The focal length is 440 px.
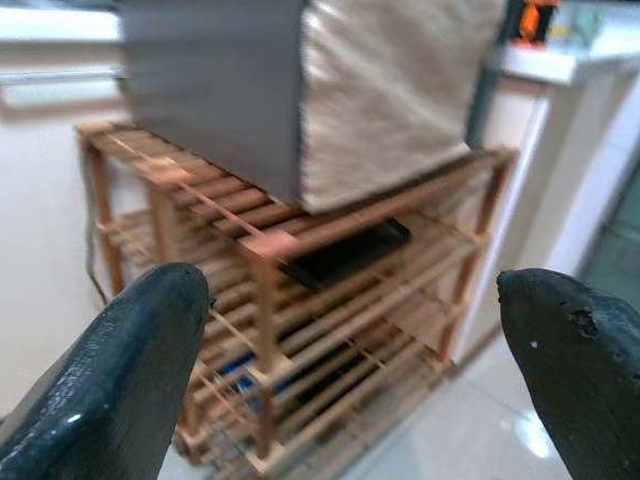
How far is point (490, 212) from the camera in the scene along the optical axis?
2.895ft

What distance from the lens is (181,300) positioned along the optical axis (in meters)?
0.083

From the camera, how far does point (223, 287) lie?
2.341 ft

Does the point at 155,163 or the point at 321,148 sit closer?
the point at 321,148

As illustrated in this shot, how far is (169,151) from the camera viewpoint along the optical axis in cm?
66.7

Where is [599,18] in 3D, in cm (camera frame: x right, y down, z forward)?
(64.4, -51.2, 102.2)

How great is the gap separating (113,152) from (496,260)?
770 millimetres

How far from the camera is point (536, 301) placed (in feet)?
0.279

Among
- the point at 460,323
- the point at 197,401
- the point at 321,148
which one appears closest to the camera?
the point at 321,148

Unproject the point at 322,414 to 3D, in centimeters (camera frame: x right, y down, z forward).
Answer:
(0.5, 30.4, 77.1)

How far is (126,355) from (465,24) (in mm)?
582

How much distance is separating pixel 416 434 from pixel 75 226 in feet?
2.755

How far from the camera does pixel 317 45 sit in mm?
411

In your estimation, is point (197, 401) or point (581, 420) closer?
point (581, 420)

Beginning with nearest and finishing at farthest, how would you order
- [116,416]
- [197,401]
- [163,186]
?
[116,416] < [163,186] < [197,401]

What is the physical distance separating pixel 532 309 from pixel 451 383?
1.164 meters

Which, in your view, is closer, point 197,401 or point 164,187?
point 164,187

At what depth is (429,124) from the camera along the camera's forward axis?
574mm

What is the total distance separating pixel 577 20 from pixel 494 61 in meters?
0.554

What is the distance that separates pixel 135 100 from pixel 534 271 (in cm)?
76.6

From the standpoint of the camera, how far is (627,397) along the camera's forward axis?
65mm

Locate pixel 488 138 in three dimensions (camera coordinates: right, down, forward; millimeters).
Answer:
(323, -195, 847)

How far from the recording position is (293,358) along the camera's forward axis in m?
0.611
